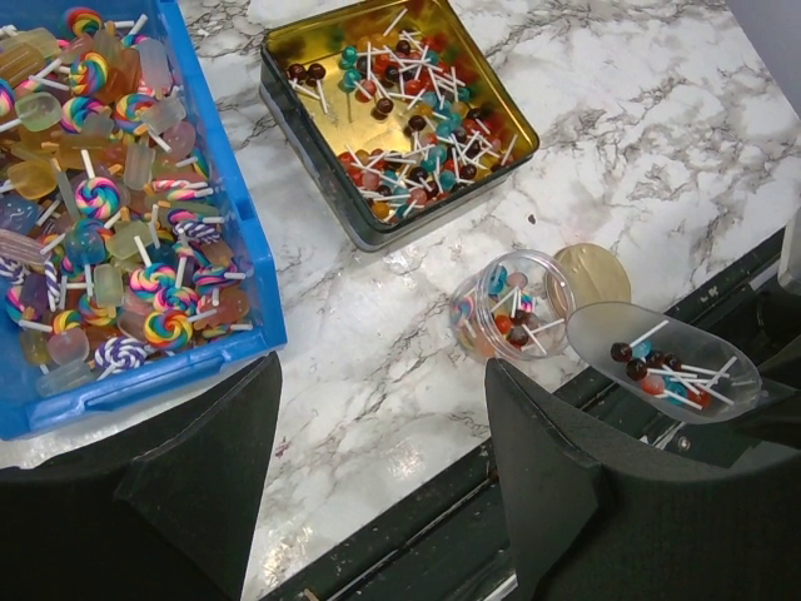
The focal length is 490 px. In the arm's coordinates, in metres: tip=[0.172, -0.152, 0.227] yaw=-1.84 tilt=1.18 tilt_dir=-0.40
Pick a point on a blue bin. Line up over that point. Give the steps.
Blue bin: pixel (113, 213)
Where the gripper would land: (304, 414)
Offset right in the image ≈ -0.126 m
Offset up in the image ≈ 0.111 m
Image right, in the arm's axes = (cos(yaw), sin(yaw)) = (cos(-1.84), sin(-1.84)) = (-0.266, -0.964)
Image up, in the arm's axes = (-sin(yaw), cos(yaw)) = (0.964, -0.266)
Move = offset right · image right + offset up · image up = -0.126 · (-0.266, -0.964) + 0.111 · (0.964, -0.266) = (0.141, 0.092) m
Goal = tip + move = (0.172, -0.152) + (0.141, 0.092) = (0.313, -0.060) m
Length of the move = √(0.141² + 0.092²) = 0.168 m
Already lined up (within 0.02 m)? 0.168 ≥ 0.02, so no
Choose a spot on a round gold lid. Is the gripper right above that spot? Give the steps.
Round gold lid: pixel (592, 273)
Where the gripper would land: (304, 414)
Offset right in the image ≈ 0.250 m
Offset up in the image ≈ 0.128 m
Image right, in the arm's axes = (cos(yaw), sin(yaw)) = (cos(-1.84), sin(-1.84)) = (-0.266, -0.964)
Image up, in the arm's axes = (-sin(yaw), cos(yaw)) = (0.964, -0.266)
Move = offset right · image right + offset up · image up = 0.250 · (-0.266, -0.964) + 0.128 · (0.964, -0.266) = (0.057, -0.275) m
Goal = tip + move = (0.172, -0.152) + (0.057, -0.275) = (0.229, -0.427) m
Length of the move = √(0.057² + (-0.275)²) = 0.281 m
Lined up (within 0.02 m)? 0.281 ≥ 0.02, so no
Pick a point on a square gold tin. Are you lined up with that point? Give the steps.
Square gold tin: pixel (401, 113)
Where the gripper would land: (304, 414)
Offset right in the image ≈ 0.069 m
Offset up in the image ≈ 0.259 m
Image right, in the arm's axes = (cos(yaw), sin(yaw)) = (cos(-1.84), sin(-1.84)) = (-0.266, -0.964)
Image up, in the arm's axes = (-sin(yaw), cos(yaw)) = (0.964, -0.266)
Move = offset right · image right + offset up · image up = 0.069 · (-0.266, -0.964) + 0.259 · (0.964, -0.266) = (0.231, -0.135) m
Goal = tip + move = (0.172, -0.152) + (0.231, -0.135) = (0.403, -0.287) m
Length of the move = √(0.231² + (-0.135)²) = 0.268 m
Lined up (within 0.02 m)? 0.268 ≥ 0.02, so no
